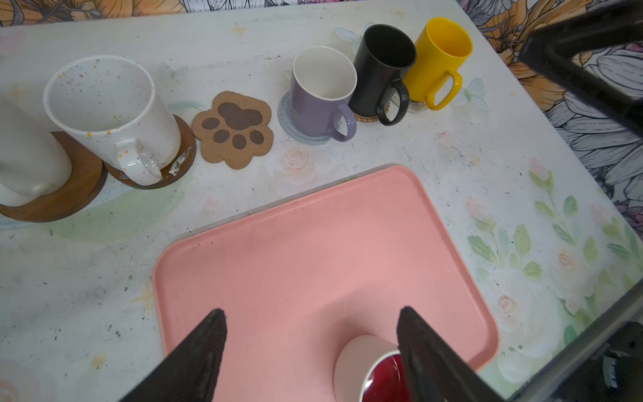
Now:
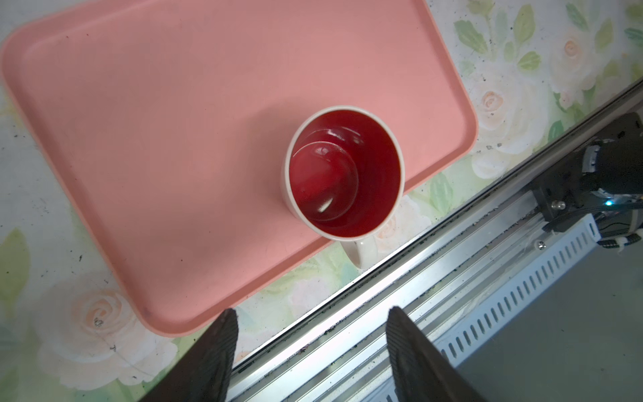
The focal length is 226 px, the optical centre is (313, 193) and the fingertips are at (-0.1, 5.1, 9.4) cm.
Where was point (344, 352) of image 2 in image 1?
out of view
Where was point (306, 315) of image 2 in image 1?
out of view
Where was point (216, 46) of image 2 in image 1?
[296, 254]
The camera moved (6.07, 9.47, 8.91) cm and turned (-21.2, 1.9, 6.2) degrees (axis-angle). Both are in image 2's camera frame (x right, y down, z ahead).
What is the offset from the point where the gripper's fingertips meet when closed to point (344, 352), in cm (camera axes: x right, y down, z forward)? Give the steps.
In image 1: out of view, so can't triangulate
Depth ~ 23.5 cm
Right of the camera ~ 3.2 cm
Down from the camera ~ 15.4 cm
Offset = (right, down, depth) - fingertips = (3.2, 15.4, 23.5) - (-0.1, 5.1, 9.4) = (3.3, 10.3, 14.1) cm
Would the fingertips close on that exact spot? no
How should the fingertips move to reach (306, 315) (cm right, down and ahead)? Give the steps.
In image 1: out of view, so can't triangulate
Depth ~ 22.8 cm
Right of the camera ~ -0.7 cm
Down from the camera ~ 11.5 cm
Offset = (right, down, depth) - fingertips = (-0.7, 11.5, 22.8) - (-0.1, 5.1, 9.4) = (-0.6, 6.4, 13.4) cm
Would the fingertips close on that exact spot? no
